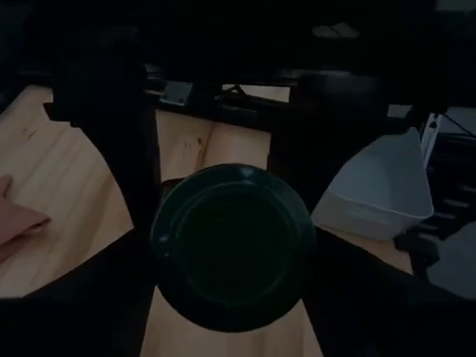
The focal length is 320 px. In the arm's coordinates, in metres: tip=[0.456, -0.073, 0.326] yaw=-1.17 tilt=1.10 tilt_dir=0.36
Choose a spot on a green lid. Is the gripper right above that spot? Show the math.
Green lid: at (233, 243)
Spot straight below the gripper: (225, 237)
Error right in the picture ≈ -0.001 m
Error up in the picture ≈ -0.015 m
Picture right, in the arm's axes = (cos(yaw), sin(yaw)) = (cos(-1.17), sin(-1.17)) = (0.390, -0.921)
Picture up, in the arm's axes = (-sin(yaw), cos(yaw)) = (0.921, 0.390)
Move = error right × picture right + error up × picture up = -0.001 × (0.390, -0.921) + (-0.015) × (0.921, 0.390) = (-0.014, -0.005) m
Goal = tip + move = (0.456, -0.073) + (-0.014, -0.005) = (0.442, -0.078) m
Length of the move = √((-0.014)² + (-0.005)²) = 0.015 m
Lined up (within 0.02 m)? 0.015 < 0.02, so yes
